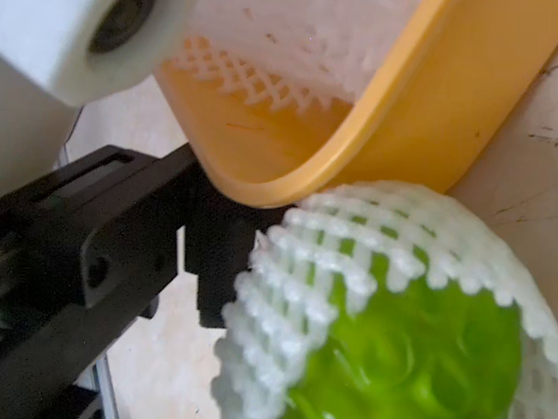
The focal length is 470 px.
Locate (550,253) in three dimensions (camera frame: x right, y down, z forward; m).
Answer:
(0.081, 0.012, 0.125)

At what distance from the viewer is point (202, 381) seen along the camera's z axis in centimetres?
26.6

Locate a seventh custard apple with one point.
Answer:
[404, 388]

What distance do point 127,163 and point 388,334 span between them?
0.100m

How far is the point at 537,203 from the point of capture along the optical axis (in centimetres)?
13.1

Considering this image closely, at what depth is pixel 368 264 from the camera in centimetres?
10.0

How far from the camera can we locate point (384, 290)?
0.097 metres

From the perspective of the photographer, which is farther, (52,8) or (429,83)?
(429,83)

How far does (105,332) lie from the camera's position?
0.507 ft

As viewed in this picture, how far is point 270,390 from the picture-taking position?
0.337 ft

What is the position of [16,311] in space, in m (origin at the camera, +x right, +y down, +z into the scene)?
(-0.059, 0.024, 0.136)

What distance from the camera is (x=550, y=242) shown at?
125 millimetres

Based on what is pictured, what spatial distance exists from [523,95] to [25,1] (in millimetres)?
123

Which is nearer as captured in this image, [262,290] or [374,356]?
[374,356]

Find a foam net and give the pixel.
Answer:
[261, 336]

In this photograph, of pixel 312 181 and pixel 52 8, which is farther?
pixel 312 181

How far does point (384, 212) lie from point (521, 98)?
7.3 cm

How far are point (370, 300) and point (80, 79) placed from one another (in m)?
0.061

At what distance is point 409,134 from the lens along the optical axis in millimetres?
123
